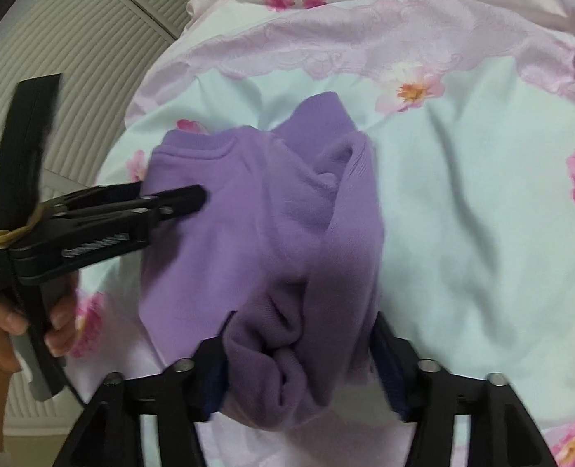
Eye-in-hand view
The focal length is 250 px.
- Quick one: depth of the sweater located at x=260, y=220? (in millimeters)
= 136
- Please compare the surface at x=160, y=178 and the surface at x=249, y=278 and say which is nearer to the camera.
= surface at x=249, y=278
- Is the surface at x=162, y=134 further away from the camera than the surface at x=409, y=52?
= Yes.
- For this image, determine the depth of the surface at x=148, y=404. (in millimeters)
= 61
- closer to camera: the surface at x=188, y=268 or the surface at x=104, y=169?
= surface at x=188, y=268
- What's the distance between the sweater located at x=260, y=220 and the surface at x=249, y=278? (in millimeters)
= 31
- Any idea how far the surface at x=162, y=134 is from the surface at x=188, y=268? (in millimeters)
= 188
